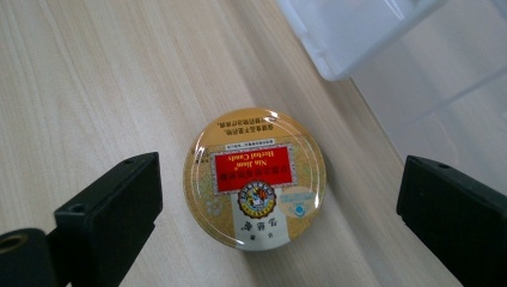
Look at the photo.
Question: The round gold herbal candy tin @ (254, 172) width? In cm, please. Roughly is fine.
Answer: 7 centimetres.

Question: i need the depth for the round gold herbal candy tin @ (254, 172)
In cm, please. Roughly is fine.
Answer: 13 centimetres.

